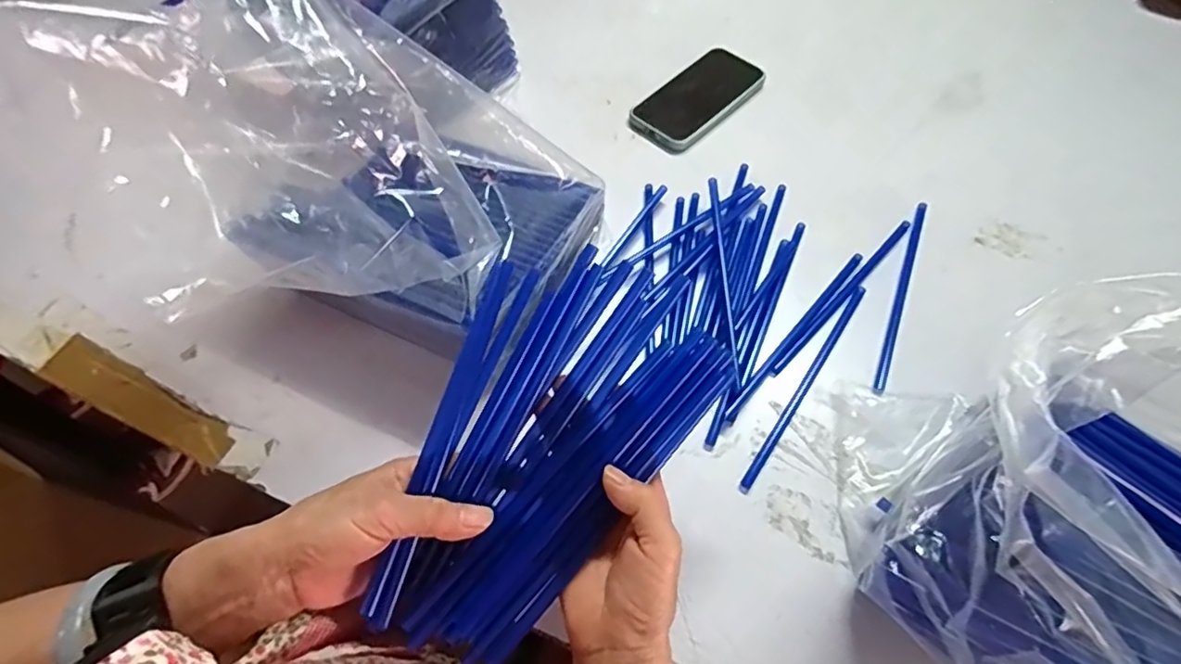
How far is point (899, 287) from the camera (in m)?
0.529
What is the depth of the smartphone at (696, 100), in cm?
65.3
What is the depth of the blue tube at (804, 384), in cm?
49.0
